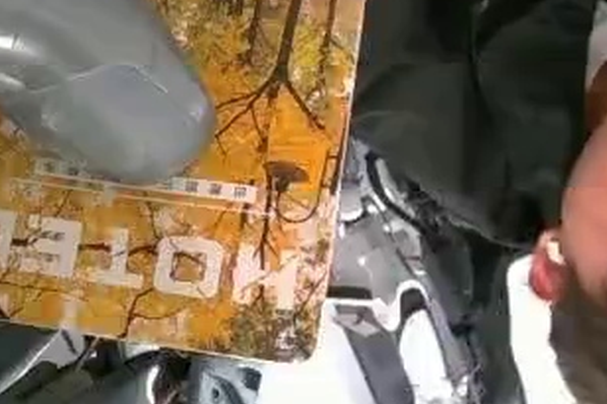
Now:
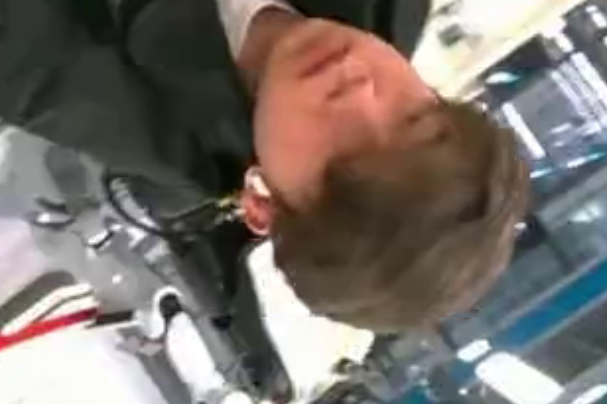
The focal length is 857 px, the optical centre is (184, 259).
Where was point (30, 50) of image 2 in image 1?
[376, 45]
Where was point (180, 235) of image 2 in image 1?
[436, 228]
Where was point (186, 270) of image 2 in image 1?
[434, 267]
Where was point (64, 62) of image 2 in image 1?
[404, 63]
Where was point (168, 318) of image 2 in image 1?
[407, 313]
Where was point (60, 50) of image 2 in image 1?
[404, 50]
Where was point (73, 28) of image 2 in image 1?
[425, 30]
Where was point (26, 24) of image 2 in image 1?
[379, 16]
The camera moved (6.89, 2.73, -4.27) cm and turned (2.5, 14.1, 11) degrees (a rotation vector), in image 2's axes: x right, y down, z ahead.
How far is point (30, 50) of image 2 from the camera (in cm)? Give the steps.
Same point in image 1: (376, 45)
Lens distortion: small
With the camera's turn undone = (376, 45) rotated by (-2.5, -14.1, -11) degrees = (123, 76)
Disparity in x = 123 - 30 = 93 px
Pixels from centre = 123 - 184 = -61 px
Depth = (focal length × move right - pixels from centre × move ahead) / disparity = (857 × 6.89 - (-61) × (-4.27)) / 93 = (5904.73 - 260.47) / 93 = 5644.26 / 93 = 60.7 cm
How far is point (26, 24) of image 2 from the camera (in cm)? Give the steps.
Same point in image 1: (379, 16)
Lens distortion: small
With the camera's turn undone = (379, 16) rotated by (-2.5, -14.1, -11) degrees = (120, 48)
Disparity in x = 120 - 26 = 94 px
Pixels from centre = 120 - 184 = -64 px
Depth = (focal length × move right - pixels from centre × move ahead) / disparity = (857 × 6.89 - (-64) × (-4.27)) / 94 = (5904.73 - 273.28) / 94 = 5631.45 / 94 = 59.9 cm
